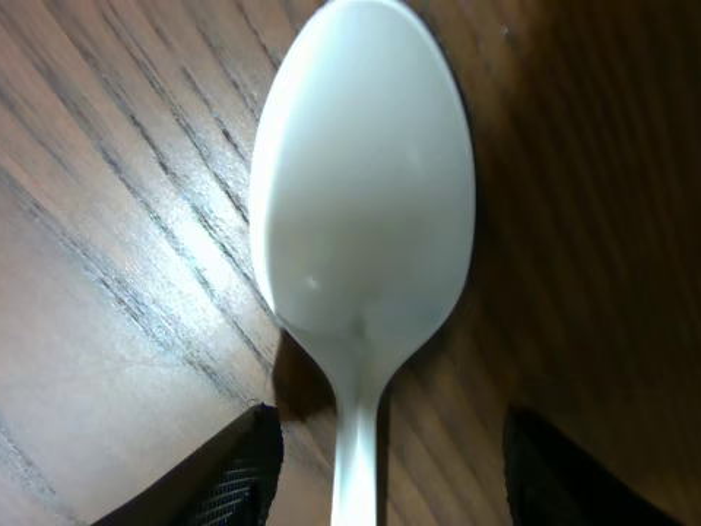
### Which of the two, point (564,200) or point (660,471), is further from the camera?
Point (660,471)

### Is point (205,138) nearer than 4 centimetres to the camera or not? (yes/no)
No

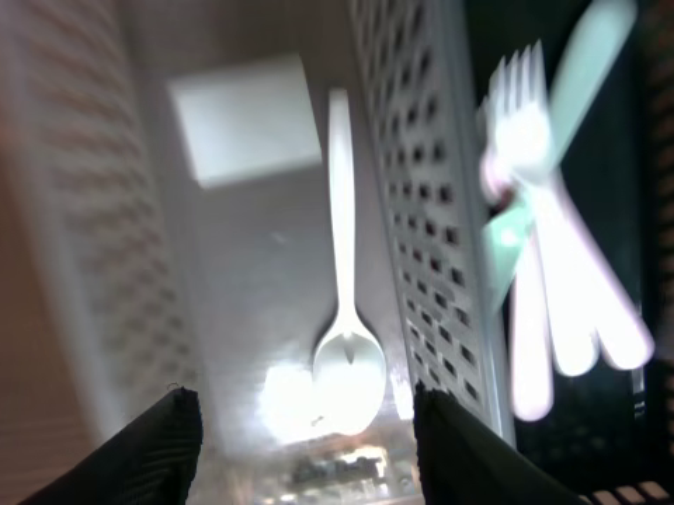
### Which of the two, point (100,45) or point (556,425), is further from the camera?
Point (556,425)

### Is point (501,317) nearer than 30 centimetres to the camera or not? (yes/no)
Yes

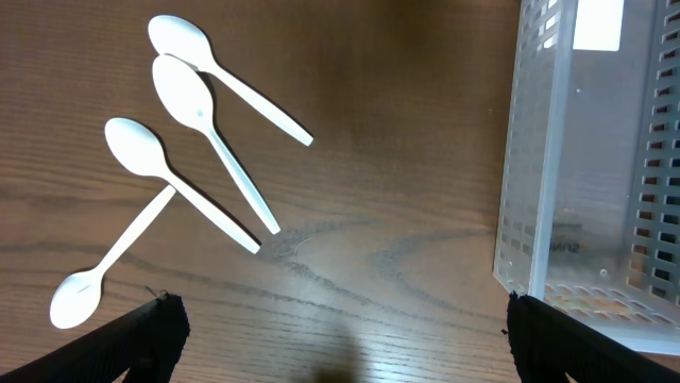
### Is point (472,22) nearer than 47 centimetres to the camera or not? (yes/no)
Yes

